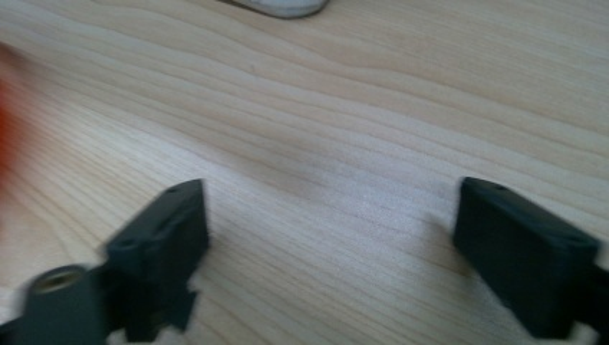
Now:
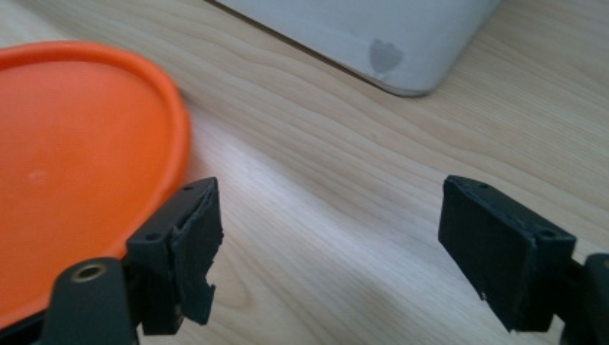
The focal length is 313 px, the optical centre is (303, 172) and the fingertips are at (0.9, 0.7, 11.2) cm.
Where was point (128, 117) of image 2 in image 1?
out of view
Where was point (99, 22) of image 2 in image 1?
out of view
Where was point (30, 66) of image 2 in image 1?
out of view
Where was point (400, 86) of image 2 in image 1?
[281, 5]
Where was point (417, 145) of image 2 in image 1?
[305, 70]
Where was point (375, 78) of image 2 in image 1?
[251, 0]
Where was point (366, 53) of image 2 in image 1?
out of view
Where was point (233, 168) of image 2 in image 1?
[74, 130]
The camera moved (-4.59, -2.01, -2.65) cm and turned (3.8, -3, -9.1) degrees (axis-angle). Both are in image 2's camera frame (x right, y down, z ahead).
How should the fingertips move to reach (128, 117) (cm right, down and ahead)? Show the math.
In image 1: out of view, so can't triangulate
Estimated depth ≈ 15.7 cm
Right of the camera = (x - centre x) · depth / focal length = (128 - 303) · 15.7 / 313 = -8.8 cm
Down from the camera = (y - centre y) · depth / focal length = (117 - 172) · 15.7 / 313 = -2.8 cm
From the fingertips = (right, down, depth) - fingertips = (-8.8, -2.8, 15.7) - (0.9, 0.7, 11.2) = (-9.7, -3.5, 4.5) cm
Is that point where the fingertips would close? no
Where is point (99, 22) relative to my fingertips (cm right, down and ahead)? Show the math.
In image 1: out of view, so can't triangulate
Estimated depth ≈ 21.2 cm
Right of the camera ≈ -14.0 cm
Down from the camera ≈ -10.3 cm
From the fingertips = (right, down, depth) - fingertips = (-14.0, -10.3, 21.2) - (0.9, 0.7, 11.2) = (-14.9, -11.0, 10.0) cm
Is that point where the fingertips would close? no
